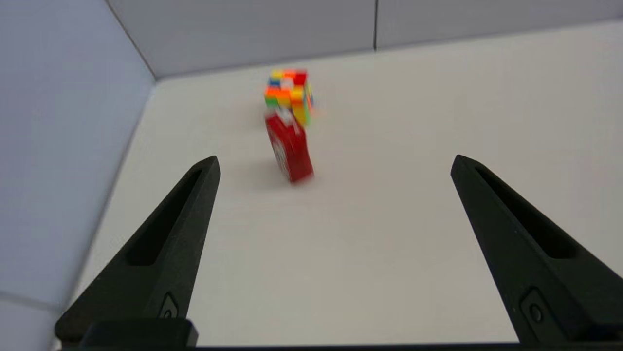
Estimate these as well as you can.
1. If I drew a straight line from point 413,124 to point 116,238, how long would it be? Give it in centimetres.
approx. 42.2cm
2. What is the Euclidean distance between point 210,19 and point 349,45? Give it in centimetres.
approx. 23.2cm
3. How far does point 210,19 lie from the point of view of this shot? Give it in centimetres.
approx. 49.6cm
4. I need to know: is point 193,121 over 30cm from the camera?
yes
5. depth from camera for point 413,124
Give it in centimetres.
approx. 44.4cm
